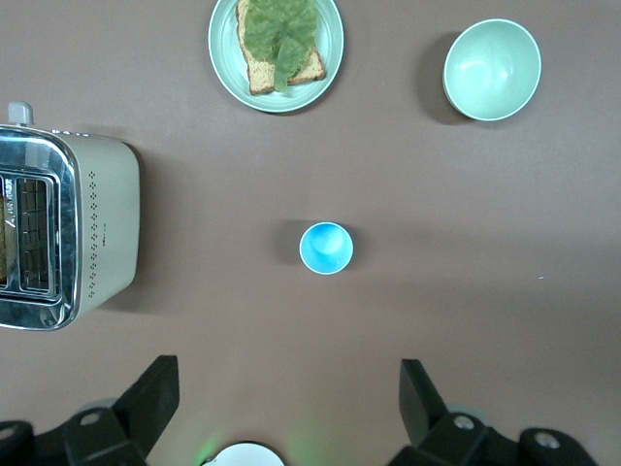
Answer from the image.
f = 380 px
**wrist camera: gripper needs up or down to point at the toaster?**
up

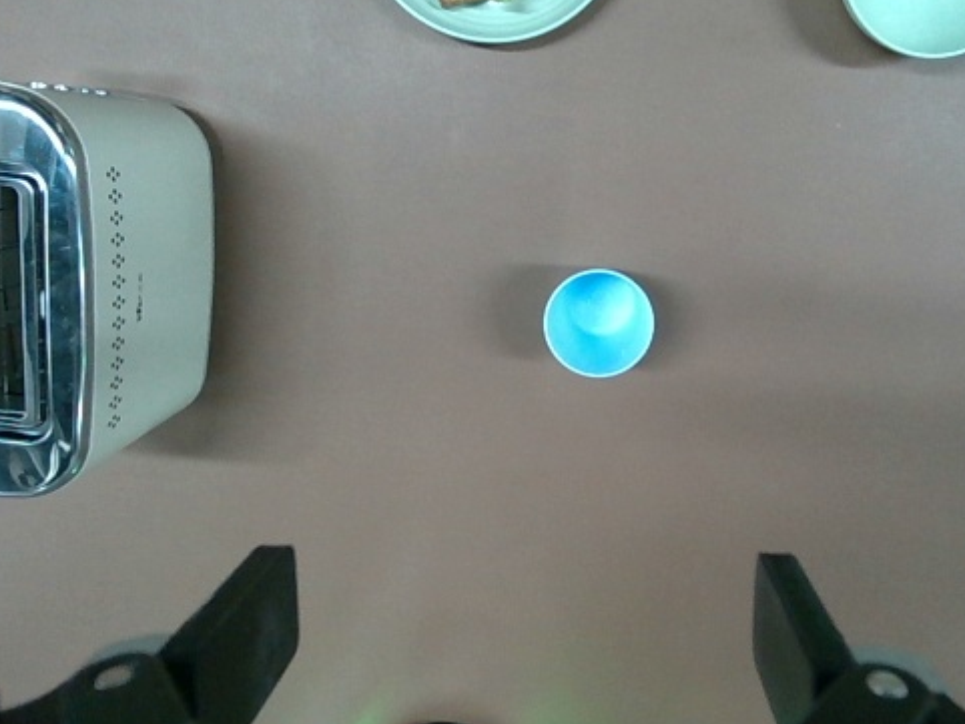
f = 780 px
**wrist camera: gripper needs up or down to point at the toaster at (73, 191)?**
up

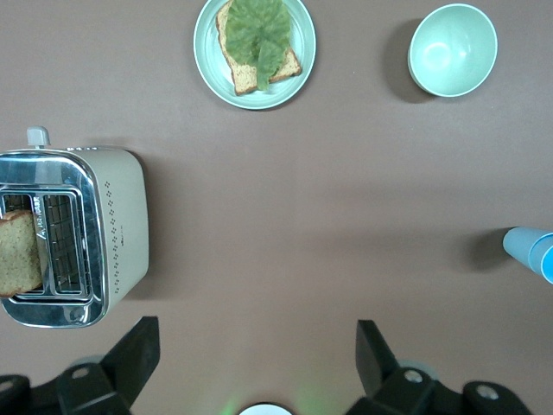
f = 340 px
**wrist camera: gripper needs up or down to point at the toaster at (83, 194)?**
up

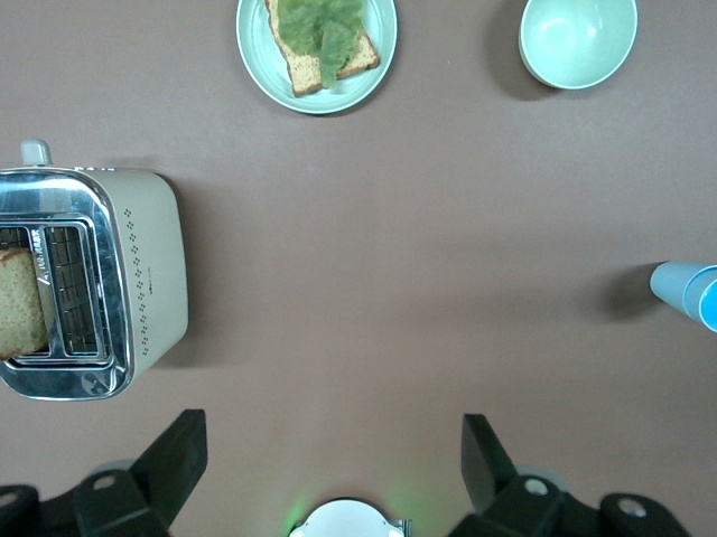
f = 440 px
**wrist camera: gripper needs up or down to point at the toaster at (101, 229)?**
up

